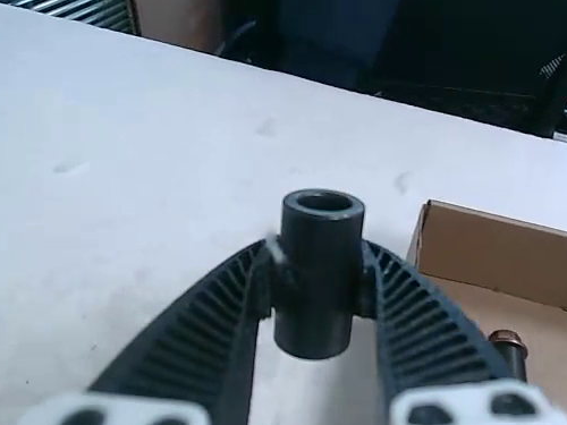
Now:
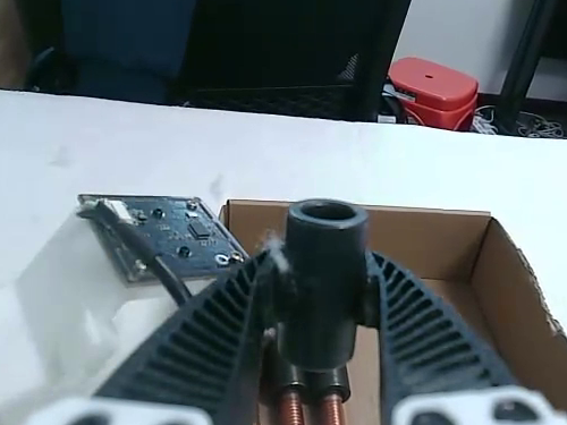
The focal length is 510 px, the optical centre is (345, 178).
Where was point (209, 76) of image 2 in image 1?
[392, 68]
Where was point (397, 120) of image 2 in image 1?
out of view
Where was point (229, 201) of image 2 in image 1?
[430, 201]
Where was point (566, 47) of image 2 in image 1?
out of view
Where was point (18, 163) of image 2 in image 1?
[233, 127]
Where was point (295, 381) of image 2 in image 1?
hidden
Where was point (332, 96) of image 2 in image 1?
[510, 105]
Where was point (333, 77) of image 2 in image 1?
[516, 85]
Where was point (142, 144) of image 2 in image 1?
[336, 127]
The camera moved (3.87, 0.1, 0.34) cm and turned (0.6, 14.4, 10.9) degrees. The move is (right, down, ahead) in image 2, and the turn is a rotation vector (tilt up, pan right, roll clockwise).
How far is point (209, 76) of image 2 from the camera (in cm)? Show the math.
Match in image 1: (392, 68)
Lens distortion: small
With the camera's turn undone = (392, 68) rotated by (-0.6, -14.4, -10.9) degrees = (242, 77)
Disparity in x = 242 - 209 = 33 px
Pixels from centre = 242 - 345 = -103 px
Depth = (focal length * move right - pixels from centre * move ahead) / disparity = (510 * 3.87 - (-103) * 0.34) / 33 = (1973.7 - (-35.02)) / 33 = 2008.72 / 33 = 60.9 cm
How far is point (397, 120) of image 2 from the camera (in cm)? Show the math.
Match in image 1: out of view, so can't triangulate
Estimated depth ≈ 72.7 cm
